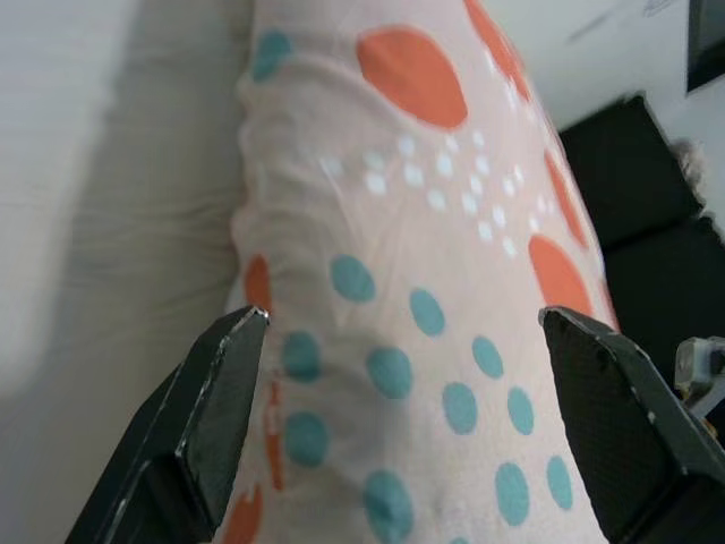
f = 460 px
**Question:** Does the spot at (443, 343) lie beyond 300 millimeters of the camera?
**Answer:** Nope

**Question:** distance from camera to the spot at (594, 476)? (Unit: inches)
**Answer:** That's 3.4 inches.

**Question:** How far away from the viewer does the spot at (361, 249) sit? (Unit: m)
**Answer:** Maybe 0.175 meters.

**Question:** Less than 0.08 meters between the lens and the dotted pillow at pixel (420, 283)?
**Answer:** Nope

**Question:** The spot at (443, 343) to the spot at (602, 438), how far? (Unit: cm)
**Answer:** approx 8.9 centimeters

